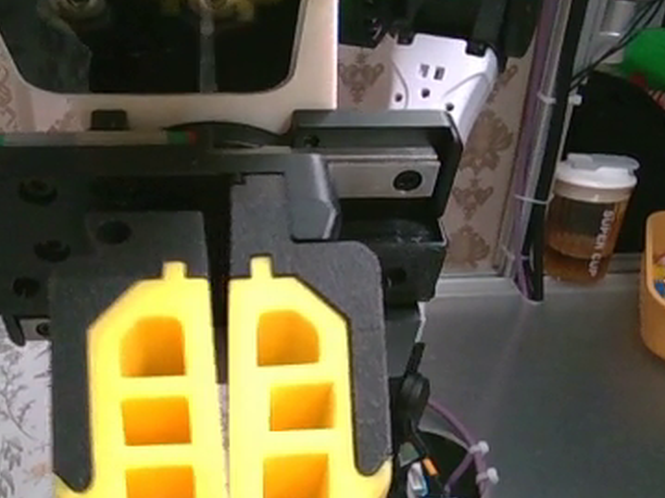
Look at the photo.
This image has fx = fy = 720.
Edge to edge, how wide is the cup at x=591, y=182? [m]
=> Roughly 0.082 m.
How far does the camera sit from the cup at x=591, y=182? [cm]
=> Roughly 77.1 cm.
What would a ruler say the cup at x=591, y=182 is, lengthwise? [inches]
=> Roughly 5.7 in.
